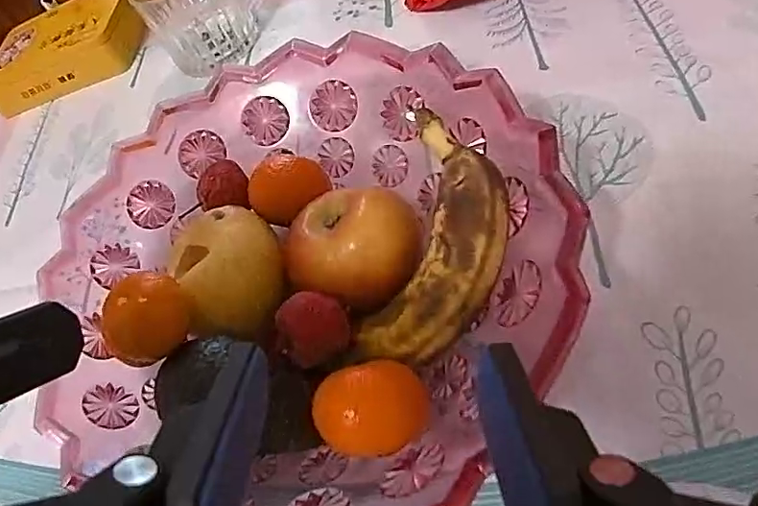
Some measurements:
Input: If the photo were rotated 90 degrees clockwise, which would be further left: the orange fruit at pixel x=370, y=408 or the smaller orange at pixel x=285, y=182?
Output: the orange fruit
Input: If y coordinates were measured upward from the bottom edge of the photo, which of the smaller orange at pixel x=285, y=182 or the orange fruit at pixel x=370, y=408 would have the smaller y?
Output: the orange fruit
